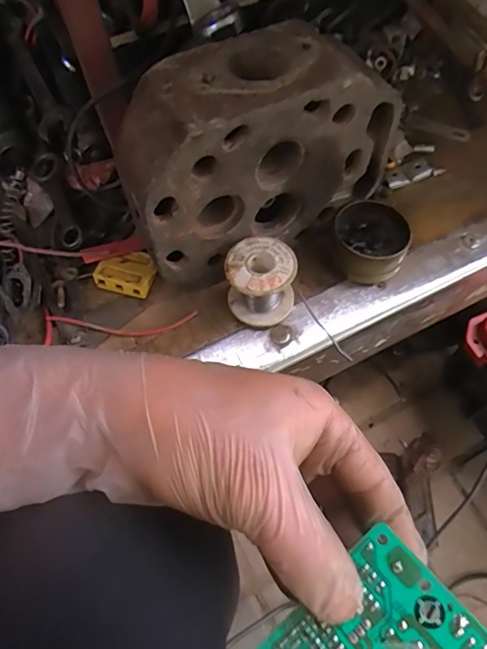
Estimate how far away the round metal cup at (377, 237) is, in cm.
41.8
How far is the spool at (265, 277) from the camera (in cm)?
38.7
